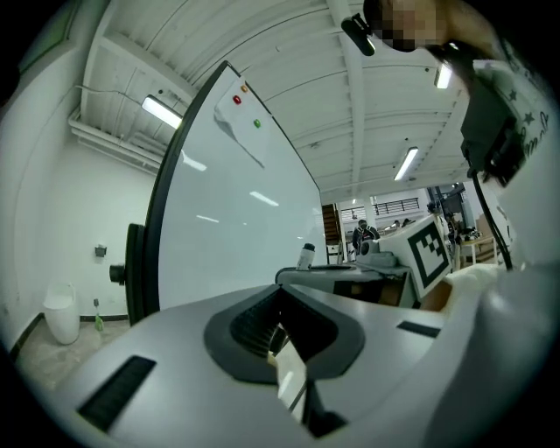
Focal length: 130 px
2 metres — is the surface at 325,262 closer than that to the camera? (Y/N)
Y
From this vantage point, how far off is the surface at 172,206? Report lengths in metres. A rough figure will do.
Maybe 0.15 metres.
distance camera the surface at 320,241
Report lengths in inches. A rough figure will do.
The camera is 38 inches from the surface at 320,241.
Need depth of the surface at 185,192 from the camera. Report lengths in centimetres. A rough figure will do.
That's 17 centimetres.
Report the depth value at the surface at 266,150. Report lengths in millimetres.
I'd say 405 millimetres.
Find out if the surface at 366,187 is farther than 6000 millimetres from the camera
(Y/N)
N
